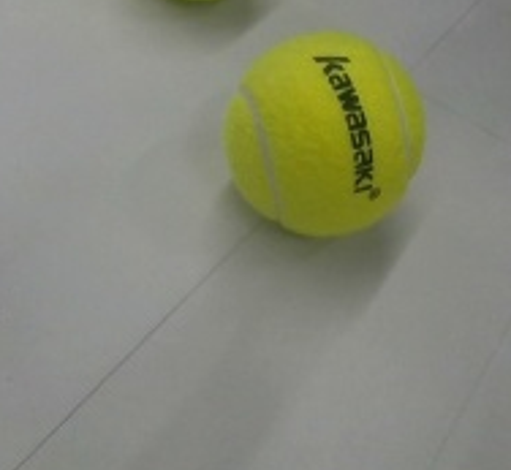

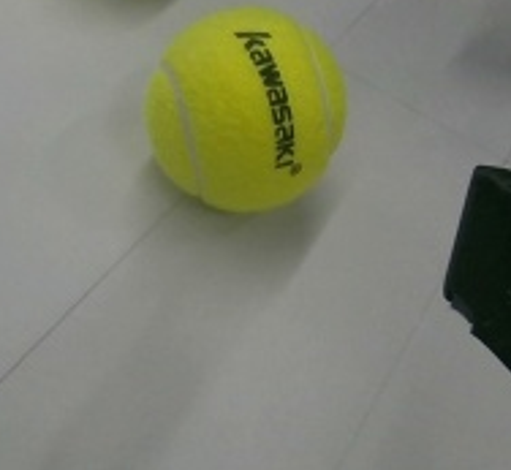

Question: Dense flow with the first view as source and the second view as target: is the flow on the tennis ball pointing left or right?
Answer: left

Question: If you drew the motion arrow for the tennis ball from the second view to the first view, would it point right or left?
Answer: right

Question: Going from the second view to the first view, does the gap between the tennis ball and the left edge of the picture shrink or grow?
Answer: grow

